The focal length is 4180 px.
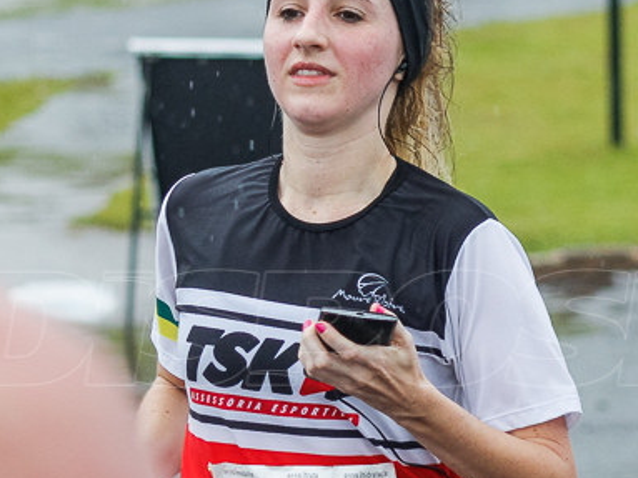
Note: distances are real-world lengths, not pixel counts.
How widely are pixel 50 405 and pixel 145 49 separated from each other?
31.9 feet

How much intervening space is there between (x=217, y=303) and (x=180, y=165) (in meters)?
4.32

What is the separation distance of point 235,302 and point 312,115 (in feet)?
0.92

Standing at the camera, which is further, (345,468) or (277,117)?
(277,117)

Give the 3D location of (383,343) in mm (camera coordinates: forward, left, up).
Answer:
(5304, -83, -133)

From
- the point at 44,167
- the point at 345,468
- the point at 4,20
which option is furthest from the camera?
the point at 4,20

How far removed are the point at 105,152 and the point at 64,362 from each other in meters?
22.9

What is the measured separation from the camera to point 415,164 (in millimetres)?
6136

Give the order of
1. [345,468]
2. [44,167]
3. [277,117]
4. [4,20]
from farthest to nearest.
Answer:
[4,20]
[44,167]
[277,117]
[345,468]

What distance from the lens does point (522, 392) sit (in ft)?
18.6

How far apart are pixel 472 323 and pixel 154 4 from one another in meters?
32.6

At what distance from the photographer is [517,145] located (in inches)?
938

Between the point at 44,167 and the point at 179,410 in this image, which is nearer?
the point at 179,410

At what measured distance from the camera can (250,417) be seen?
5654 mm

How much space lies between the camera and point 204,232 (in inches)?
235

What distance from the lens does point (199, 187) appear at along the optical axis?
6.15m

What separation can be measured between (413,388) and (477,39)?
26.9 metres

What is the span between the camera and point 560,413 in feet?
18.8

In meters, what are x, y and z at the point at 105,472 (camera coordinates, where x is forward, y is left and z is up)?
(2.15, 0.11, -0.12)

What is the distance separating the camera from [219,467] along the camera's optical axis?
5720 mm

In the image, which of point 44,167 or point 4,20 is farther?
point 4,20

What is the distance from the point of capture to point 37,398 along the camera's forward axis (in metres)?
2.14

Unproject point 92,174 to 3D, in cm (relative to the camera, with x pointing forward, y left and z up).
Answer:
(2376, 129, 37)
